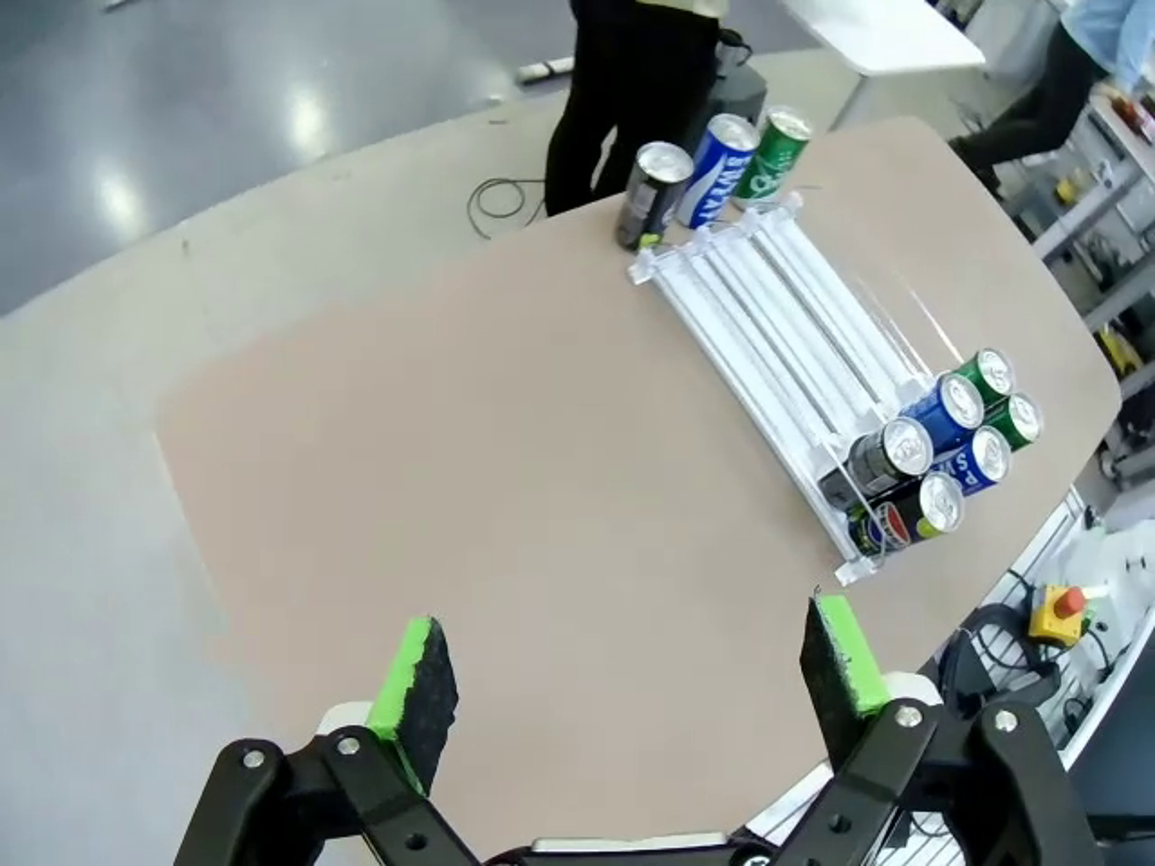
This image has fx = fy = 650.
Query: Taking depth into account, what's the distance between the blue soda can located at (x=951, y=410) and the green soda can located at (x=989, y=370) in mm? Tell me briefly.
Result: ~83mm
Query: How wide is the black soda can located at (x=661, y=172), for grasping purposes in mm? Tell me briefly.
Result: Close to 50mm.
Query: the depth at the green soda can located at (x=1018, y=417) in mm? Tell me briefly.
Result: Around 522mm.
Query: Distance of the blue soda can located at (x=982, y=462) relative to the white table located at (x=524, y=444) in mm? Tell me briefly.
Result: I'd say 406mm.
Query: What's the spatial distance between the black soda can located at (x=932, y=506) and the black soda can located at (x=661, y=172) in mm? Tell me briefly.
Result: The distance is about 381mm.
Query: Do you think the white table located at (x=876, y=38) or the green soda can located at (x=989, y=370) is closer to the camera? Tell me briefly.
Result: The green soda can, it seems.
